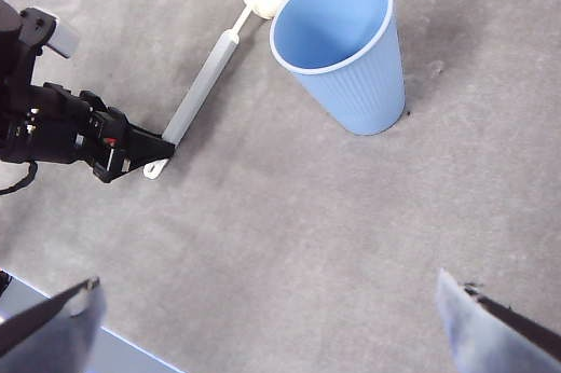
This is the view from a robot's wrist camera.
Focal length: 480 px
Which way, right or left in the image, would the grey handle be shoved if the cup were pushed straight into it?
[1] left [2] right
Answer: 1
If I'm facing the camera, should I look to my right or left of the grey handle to find the cup?
[1] left [2] right
Answer: 1
